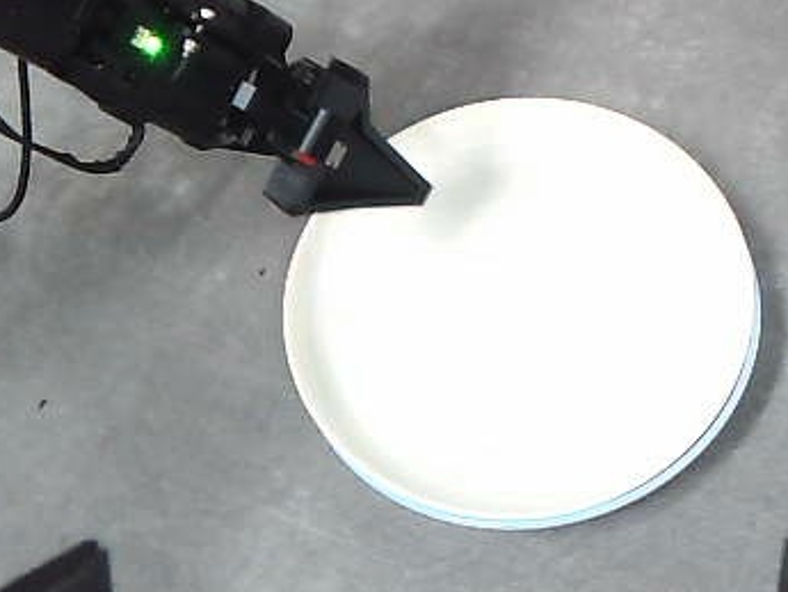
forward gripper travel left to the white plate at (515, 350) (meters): 0.32
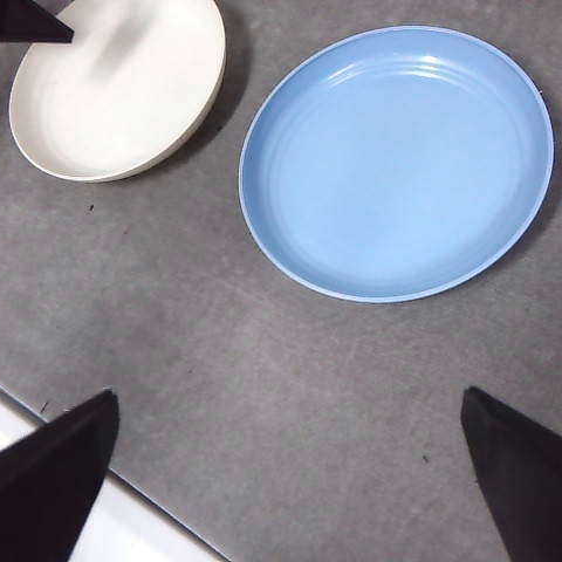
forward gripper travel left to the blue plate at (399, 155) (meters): 0.26
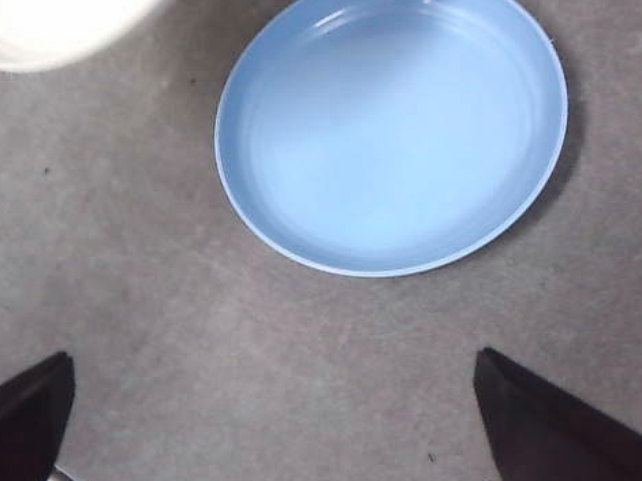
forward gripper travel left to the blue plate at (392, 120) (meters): 0.27
